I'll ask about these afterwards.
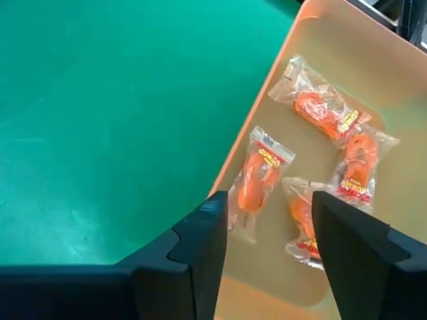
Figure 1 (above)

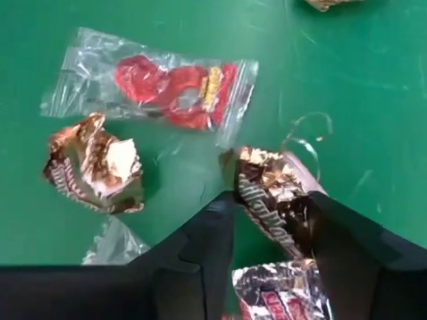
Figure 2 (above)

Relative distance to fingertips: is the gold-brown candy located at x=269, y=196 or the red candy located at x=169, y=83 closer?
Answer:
The closer one is the gold-brown candy.
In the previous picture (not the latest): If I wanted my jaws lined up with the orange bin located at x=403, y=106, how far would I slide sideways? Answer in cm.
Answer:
10.8 centimeters right or so.
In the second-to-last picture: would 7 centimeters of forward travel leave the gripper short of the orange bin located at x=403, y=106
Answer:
Yes.
